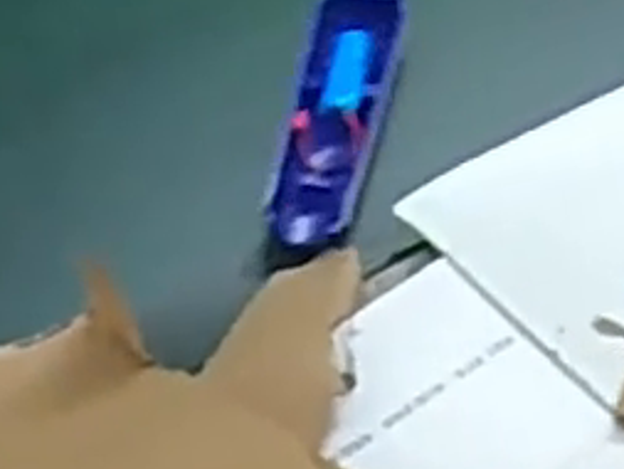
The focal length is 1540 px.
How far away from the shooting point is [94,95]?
0.670m

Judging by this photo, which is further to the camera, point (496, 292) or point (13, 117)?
point (13, 117)

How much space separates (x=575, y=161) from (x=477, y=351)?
10.3 centimetres

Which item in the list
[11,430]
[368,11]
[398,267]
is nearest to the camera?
[11,430]

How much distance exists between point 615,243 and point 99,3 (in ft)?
0.906

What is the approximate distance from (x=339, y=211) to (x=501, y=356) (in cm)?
9.5

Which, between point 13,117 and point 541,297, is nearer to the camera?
point 541,297

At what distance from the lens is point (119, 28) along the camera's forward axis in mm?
696

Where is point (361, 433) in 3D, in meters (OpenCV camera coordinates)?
(0.016, 0.063, 0.492)

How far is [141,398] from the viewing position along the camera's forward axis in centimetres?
49.2

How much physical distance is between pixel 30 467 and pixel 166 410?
0.045 m

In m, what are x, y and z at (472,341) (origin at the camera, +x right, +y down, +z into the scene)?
(0.054, 0.036, 0.520)

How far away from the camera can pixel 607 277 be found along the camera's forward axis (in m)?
0.535

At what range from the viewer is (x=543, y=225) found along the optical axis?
55.5 cm

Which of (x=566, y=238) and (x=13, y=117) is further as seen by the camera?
(x=13, y=117)

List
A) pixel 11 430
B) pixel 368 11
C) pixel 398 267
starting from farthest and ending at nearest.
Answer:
1. pixel 368 11
2. pixel 398 267
3. pixel 11 430

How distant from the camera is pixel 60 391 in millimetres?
501

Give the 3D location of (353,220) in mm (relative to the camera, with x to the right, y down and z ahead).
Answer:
(15, -5, 569)

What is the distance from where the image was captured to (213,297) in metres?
0.602

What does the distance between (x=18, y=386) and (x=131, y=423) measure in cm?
4.6

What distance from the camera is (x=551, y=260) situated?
1.782 feet

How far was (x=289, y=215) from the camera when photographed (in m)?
0.572

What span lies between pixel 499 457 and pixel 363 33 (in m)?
0.216
